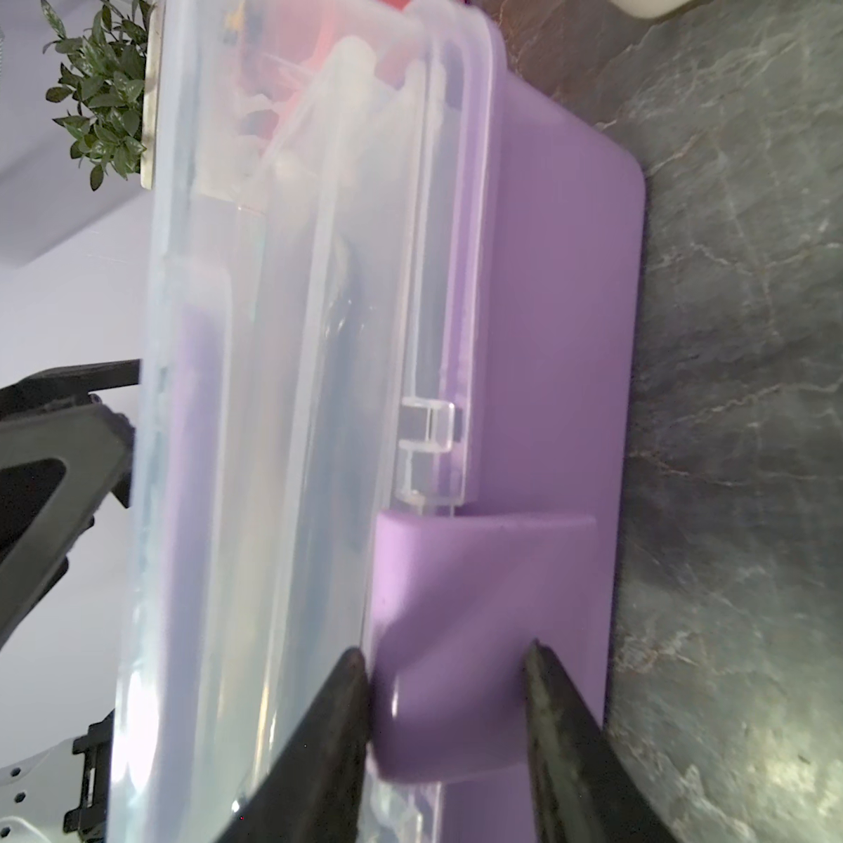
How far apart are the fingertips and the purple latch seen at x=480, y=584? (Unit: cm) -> 2.3
